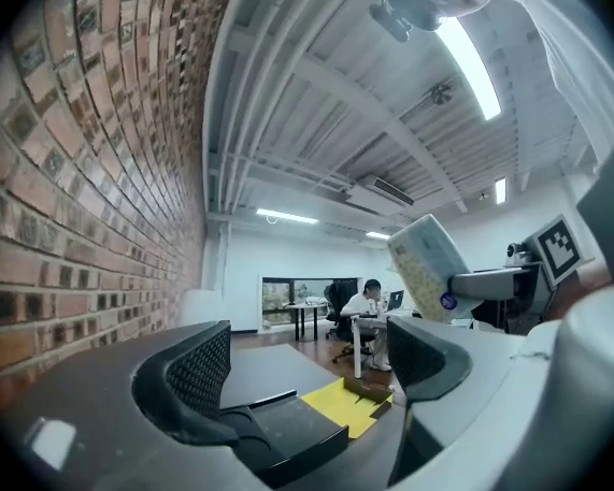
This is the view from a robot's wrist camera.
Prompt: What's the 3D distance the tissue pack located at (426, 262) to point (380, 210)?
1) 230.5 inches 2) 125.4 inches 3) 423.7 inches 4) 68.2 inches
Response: 2) 125.4 inches

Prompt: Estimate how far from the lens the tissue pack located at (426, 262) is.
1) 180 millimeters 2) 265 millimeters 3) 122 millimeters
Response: 1) 180 millimeters

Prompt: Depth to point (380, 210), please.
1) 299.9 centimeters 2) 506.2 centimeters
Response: 1) 299.9 centimeters

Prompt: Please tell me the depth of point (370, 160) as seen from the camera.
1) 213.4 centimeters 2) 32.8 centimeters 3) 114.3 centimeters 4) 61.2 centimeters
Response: 1) 213.4 centimeters

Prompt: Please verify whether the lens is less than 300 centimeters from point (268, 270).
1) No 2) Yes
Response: 1) No

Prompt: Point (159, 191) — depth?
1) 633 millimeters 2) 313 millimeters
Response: 1) 633 millimeters

